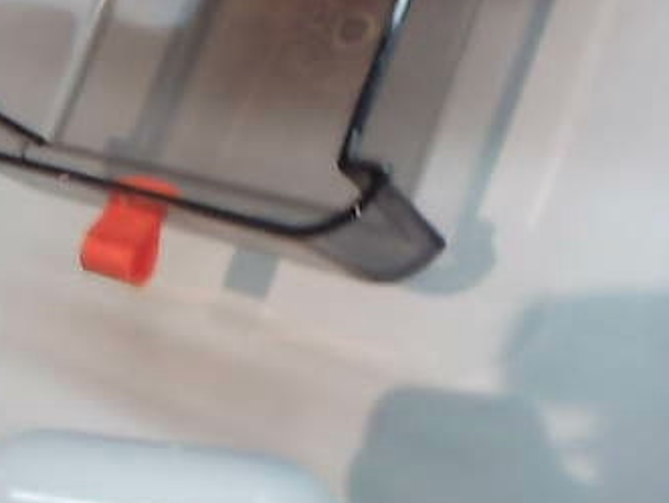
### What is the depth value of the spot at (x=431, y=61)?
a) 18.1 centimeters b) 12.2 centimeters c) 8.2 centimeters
a) 18.1 centimeters

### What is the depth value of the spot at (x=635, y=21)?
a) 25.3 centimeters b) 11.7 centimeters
a) 25.3 centimeters

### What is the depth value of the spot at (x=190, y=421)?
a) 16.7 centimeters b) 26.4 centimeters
b) 26.4 centimeters

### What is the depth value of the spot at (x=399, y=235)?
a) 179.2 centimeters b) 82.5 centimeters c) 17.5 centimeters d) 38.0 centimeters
c) 17.5 centimeters

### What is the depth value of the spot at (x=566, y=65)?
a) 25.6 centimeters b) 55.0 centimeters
a) 25.6 centimeters

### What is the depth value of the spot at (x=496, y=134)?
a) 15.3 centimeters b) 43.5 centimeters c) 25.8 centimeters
c) 25.8 centimeters

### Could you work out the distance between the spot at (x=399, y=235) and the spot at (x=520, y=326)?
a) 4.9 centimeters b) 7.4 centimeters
b) 7.4 centimeters

